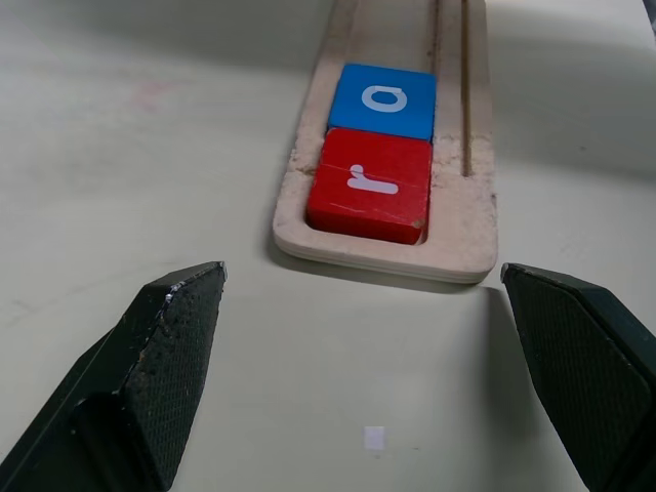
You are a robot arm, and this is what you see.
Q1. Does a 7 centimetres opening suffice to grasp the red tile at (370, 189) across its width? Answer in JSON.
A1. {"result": true}

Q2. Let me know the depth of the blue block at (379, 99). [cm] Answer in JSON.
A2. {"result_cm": 12.9}

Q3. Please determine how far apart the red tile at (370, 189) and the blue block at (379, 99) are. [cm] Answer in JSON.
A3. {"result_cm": 3.7}

